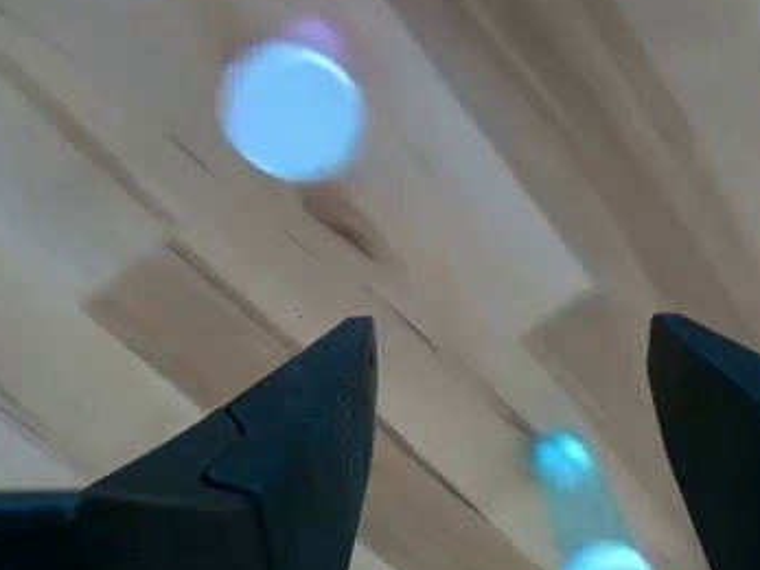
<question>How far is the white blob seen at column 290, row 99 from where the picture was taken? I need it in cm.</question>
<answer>approximately 14.2 cm</answer>
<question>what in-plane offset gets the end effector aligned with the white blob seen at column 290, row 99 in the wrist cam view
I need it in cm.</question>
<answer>left: 4.5 cm and up: 2.9 cm</answer>
